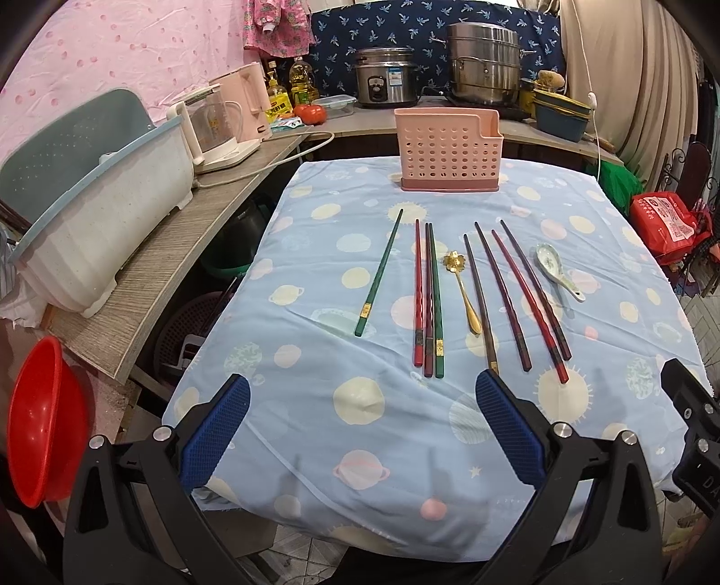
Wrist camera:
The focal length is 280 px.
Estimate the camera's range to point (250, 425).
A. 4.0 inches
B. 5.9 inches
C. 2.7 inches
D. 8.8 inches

D

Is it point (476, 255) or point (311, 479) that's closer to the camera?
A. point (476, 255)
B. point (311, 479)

B

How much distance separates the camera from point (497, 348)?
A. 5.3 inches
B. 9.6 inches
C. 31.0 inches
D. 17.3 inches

B

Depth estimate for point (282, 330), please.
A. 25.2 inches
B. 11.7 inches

B

